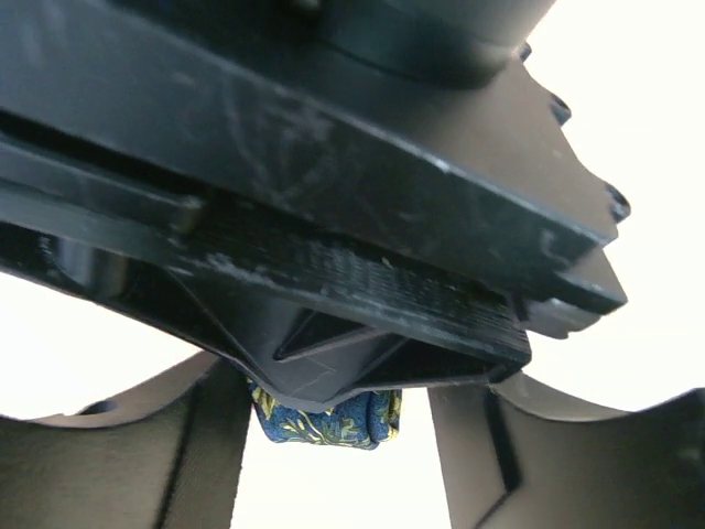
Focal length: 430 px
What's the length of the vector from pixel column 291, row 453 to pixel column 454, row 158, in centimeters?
16.0
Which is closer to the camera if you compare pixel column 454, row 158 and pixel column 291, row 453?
pixel column 454, row 158
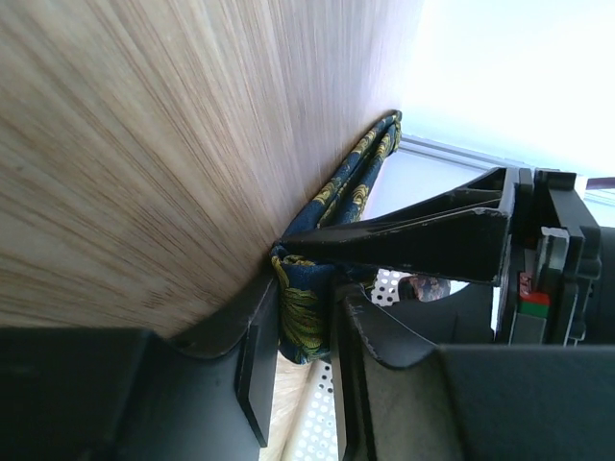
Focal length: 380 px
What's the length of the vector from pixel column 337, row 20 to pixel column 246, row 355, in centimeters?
12.5
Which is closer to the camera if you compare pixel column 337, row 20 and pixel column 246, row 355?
pixel column 246, row 355
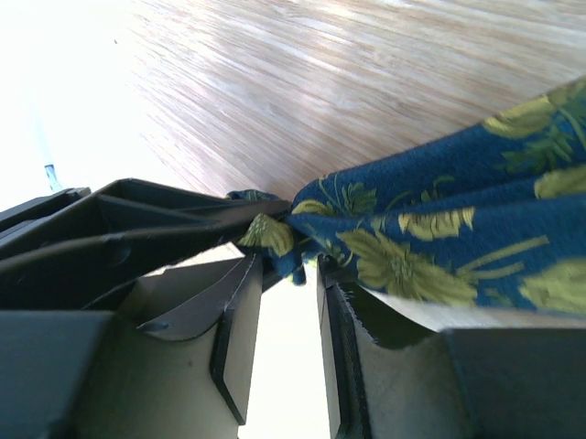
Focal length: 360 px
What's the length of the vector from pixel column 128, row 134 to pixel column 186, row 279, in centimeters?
19.0
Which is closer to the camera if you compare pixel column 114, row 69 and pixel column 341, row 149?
pixel column 341, row 149
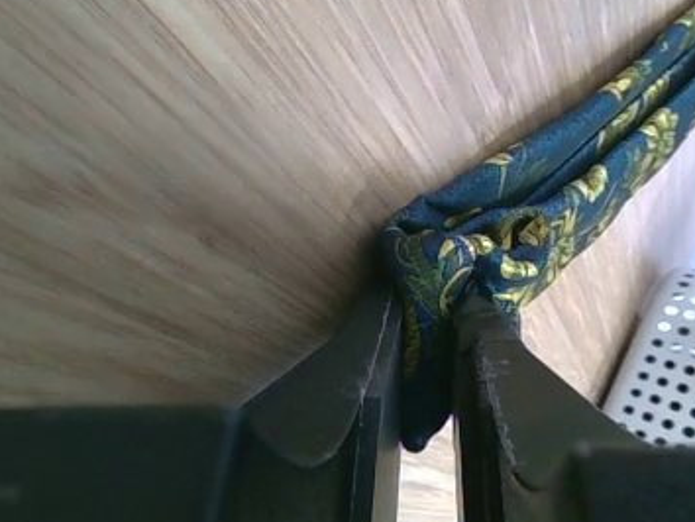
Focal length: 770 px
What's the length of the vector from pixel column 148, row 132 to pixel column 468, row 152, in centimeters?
9.0
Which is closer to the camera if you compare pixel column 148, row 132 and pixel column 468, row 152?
pixel column 148, row 132
